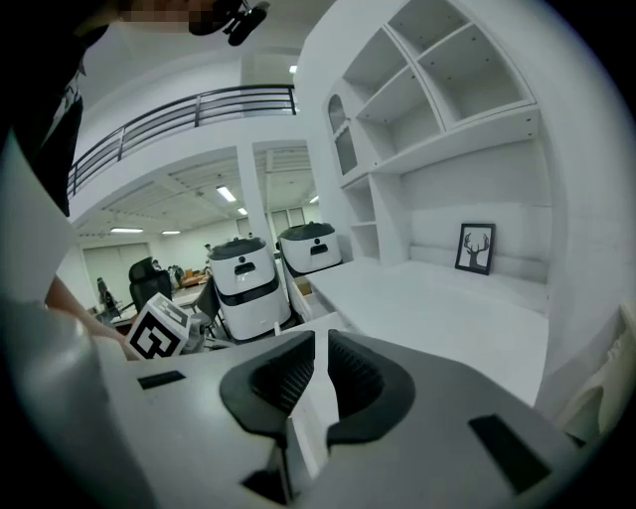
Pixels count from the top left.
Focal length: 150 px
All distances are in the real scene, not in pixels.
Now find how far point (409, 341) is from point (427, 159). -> Looks like 729 mm.
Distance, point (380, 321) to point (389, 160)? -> Estimated: 635 mm.
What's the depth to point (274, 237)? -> The camera is 3983 mm from point (274, 237).
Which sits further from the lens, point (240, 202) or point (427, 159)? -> Point (240, 202) is farther.
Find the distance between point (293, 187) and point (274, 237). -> That's roughly 1448 mm.
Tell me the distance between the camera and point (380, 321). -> Around 401 mm.
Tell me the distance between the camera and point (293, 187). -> 3845 mm.
